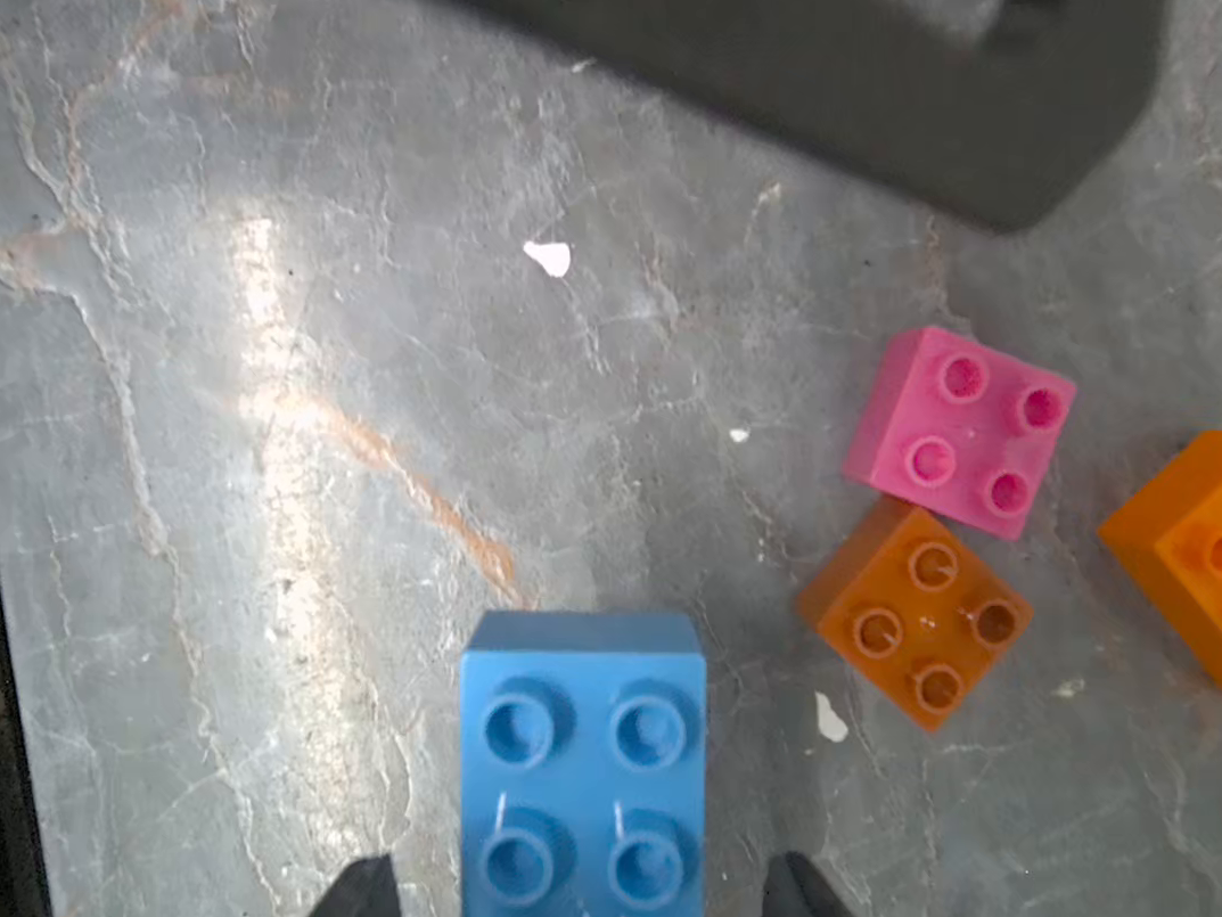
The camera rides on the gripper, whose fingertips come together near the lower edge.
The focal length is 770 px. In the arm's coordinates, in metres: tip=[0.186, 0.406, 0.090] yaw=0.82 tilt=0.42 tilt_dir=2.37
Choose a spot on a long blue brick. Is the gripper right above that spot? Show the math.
Long blue brick: pixel (580, 796)
Where the gripper would land: (580, 895)
Gap right in the image ≈ -0.001 m
Gap up in the image ≈ 0.013 m
Image right, in the arm's axes = (cos(yaw), sin(yaw)) = (cos(0.82), sin(0.82)) = (0.682, 0.731)
Image up, in the arm's axes = (-sin(yaw), cos(yaw)) = (-0.731, 0.682)
Move = gap right · image right + gap up · image up = -0.001 · (0.682, 0.731) + 0.013 · (-0.731, 0.682) = (-0.010, 0.008) m
New position = tip + move = (0.186, 0.406) + (-0.010, 0.008) = (0.176, 0.414) m
Distance to move = √((-0.010)² + 0.008²) = 0.013 m
Lined up (within 0.02 m)? 0.013 < 0.02, so yes
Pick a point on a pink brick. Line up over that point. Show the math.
Pink brick: pixel (962, 432)
Where the gripper would land: (580, 895)
Gap right in the image ≈ 0.075 m
Gap up in the image ≈ 0.053 m
Image right, in the arm's axes = (cos(yaw), sin(yaw)) = (cos(0.82), sin(0.82)) = (0.682, 0.731)
Image up, in the arm's axes = (-sin(yaw), cos(yaw)) = (-0.731, 0.682)
Move = gap right · image right + gap up · image up = 0.075 · (0.682, 0.731) + 0.053 · (-0.731, 0.682) = (0.012, 0.091) m
New position = tip + move = (0.186, 0.406) + (0.012, 0.091) = (0.198, 0.497) m
Distance to move = √(0.012² + 0.091²) = 0.092 m
Already lined up (within 0.02 m)? 0.092 ≥ 0.02, so no
